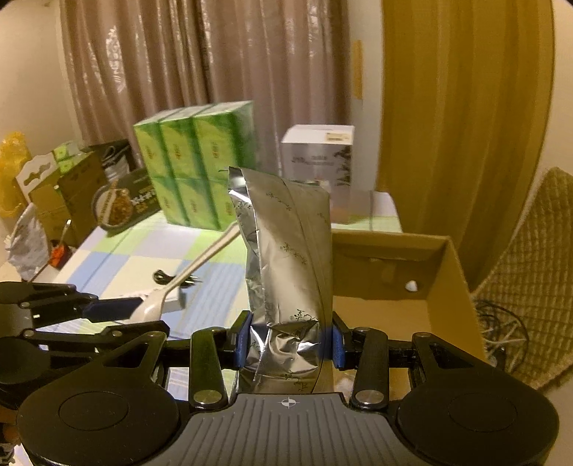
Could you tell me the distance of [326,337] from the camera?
10.3 cm

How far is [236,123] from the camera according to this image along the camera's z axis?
438 millimetres

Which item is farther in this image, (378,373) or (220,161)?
(220,161)

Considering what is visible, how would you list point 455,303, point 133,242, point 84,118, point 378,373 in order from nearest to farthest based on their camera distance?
1. point 378,373
2. point 455,303
3. point 133,242
4. point 84,118

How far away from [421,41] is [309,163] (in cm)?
38.9

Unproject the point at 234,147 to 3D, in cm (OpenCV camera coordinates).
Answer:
(-9.1, -14.9, 46.2)

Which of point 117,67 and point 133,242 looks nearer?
point 133,242

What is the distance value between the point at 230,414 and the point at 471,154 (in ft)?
2.480

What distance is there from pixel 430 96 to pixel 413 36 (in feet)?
0.488

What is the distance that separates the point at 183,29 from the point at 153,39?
8.28 inches

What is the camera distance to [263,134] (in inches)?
57.53

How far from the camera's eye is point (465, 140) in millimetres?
556

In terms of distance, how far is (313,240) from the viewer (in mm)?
118

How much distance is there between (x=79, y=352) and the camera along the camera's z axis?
116 mm

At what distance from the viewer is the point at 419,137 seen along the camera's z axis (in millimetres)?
579

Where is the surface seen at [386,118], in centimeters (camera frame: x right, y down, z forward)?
(22.9, -26.7, 57.1)

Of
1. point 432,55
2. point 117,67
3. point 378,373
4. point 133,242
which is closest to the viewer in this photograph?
point 378,373

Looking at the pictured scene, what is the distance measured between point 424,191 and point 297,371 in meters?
0.688

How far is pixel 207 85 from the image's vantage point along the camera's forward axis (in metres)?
1.293

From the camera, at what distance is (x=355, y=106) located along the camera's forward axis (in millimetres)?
1050

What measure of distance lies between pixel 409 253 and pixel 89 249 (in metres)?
0.719

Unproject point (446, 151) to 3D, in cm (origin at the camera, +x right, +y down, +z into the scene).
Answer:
(39.7, -20.9, 58.5)

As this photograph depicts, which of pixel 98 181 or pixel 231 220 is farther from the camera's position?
pixel 98 181
